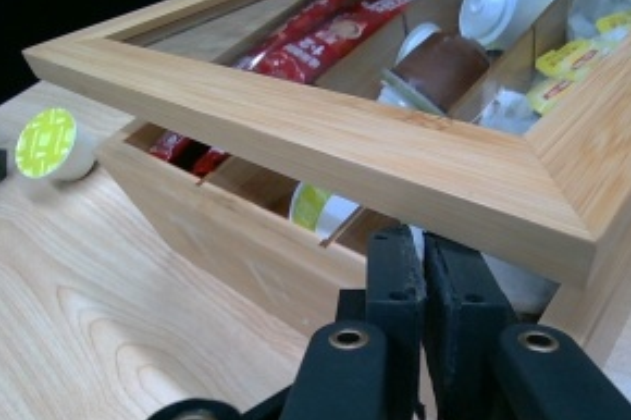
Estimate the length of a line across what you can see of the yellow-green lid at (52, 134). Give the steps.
Physical size ≈ 5.3 cm
Endpoints: (20, 167), (72, 115)
Size in pixels = sqrt((72 - 20)^2 + (167 - 115)^2) = 74 px
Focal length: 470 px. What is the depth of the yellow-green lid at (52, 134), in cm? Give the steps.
Distance from the camera = focal length * physical size / size in pixels = 470 * 5.3 / 74 = 33.7 cm
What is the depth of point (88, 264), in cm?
28.7
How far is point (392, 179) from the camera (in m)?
0.10
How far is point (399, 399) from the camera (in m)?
0.08
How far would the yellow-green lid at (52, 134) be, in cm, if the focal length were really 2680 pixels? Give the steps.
Distance from the camera = focal length * physical size / size in pixels = 2680 * 5.3 / 74 = 191.9 cm
